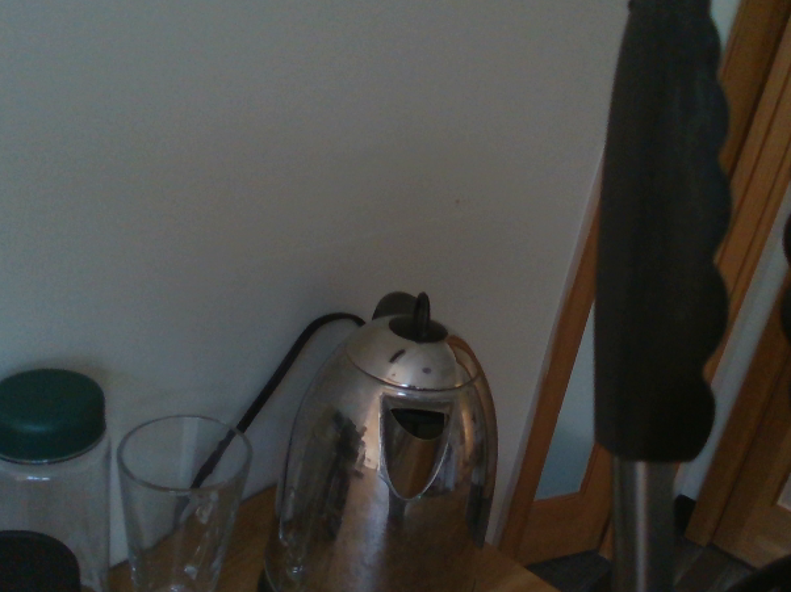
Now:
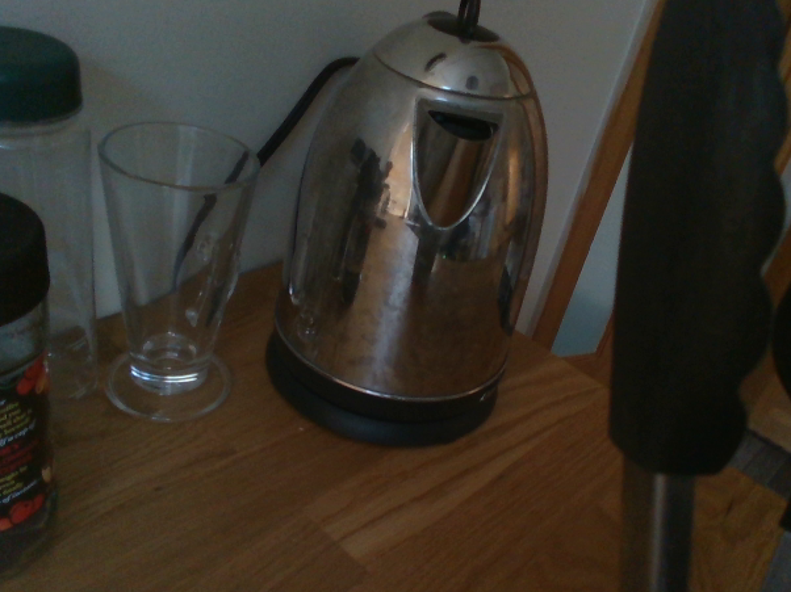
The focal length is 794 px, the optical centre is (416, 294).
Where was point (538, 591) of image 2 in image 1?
out of view
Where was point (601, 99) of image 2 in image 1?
[556, 296]
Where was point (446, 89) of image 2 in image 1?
[404, 386]
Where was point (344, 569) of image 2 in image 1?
out of view
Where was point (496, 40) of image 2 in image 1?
[444, 336]
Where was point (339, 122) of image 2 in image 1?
[318, 405]
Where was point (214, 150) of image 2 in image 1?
[213, 432]
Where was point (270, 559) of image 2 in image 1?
out of view
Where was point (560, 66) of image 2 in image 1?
[516, 279]
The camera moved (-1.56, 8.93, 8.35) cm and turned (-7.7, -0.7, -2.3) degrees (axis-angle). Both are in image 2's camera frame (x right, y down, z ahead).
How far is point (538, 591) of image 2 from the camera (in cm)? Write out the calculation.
Match in image 1: out of view, so can't triangulate
Depth by eye ≈ 40.1 cm
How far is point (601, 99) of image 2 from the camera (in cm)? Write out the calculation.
Match in image 1: (556, 296)
Lens distortion: small
Corrected for the turn = (556, 296) rotated by (7.7, 0.7, 2.3) degrees = (569, 194)
Shift in y = 194 - 99 = 95 px
Pixels from centre = 194 - 294 = -100 px
Depth = (focal length × move down - pixels from centre × move ahead) / shift = (794 × 8.93 - (-100) × 8.35) / 95 = (7090.42 - (-835)) / 95 = 7925.42 / 95 = 83.4 cm
